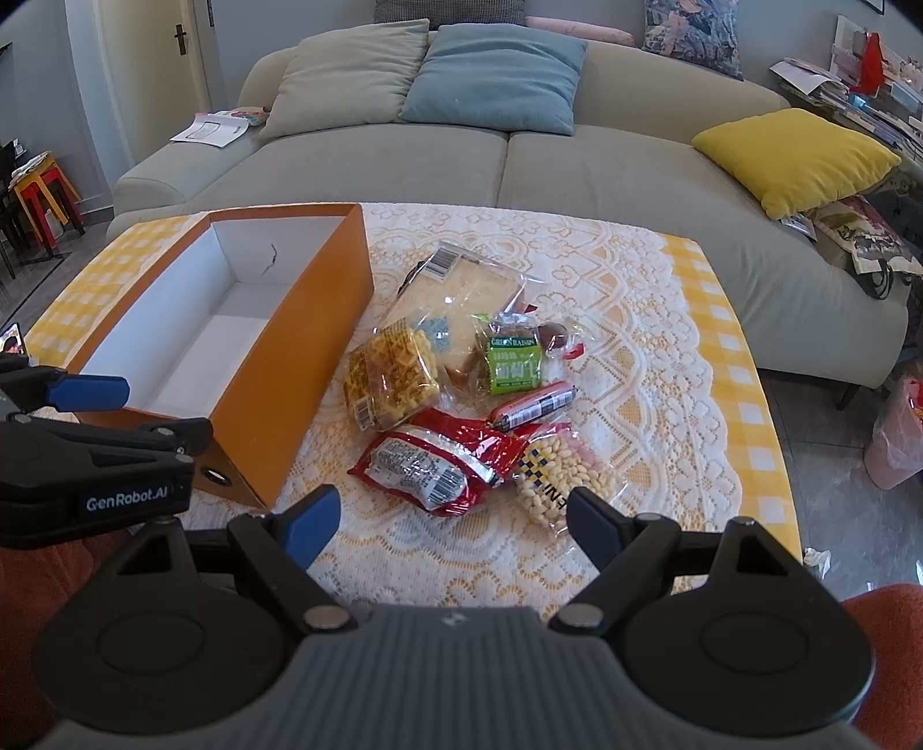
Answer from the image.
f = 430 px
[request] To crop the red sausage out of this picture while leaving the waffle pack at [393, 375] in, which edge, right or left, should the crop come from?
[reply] right
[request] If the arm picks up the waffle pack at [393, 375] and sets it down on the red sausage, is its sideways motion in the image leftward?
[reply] no
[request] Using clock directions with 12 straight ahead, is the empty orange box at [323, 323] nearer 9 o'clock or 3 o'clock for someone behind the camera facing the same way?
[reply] 9 o'clock
